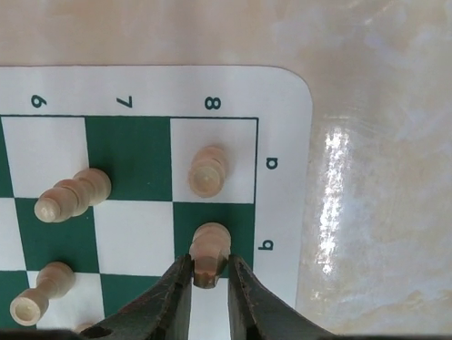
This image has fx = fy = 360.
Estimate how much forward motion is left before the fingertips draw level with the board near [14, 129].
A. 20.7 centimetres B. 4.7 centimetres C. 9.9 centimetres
B.
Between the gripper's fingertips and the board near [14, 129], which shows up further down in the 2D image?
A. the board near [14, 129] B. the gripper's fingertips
B.
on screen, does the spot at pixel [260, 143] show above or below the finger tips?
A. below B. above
B.
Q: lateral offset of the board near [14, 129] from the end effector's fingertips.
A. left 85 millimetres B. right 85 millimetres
A.
